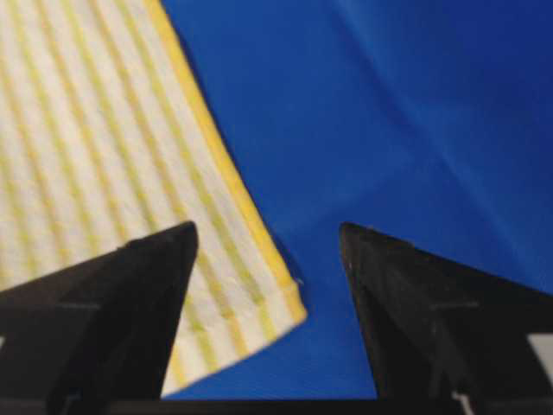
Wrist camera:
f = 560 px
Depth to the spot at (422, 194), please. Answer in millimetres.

263 mm, roughly.

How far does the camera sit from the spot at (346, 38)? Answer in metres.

The camera is 0.298 m from the spot at (346, 38).

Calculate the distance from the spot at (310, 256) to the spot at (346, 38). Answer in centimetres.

approx 12.2 cm

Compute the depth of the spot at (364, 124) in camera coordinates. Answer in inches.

Close to 10.9 in.

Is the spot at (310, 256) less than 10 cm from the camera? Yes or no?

No

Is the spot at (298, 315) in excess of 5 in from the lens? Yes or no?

Yes

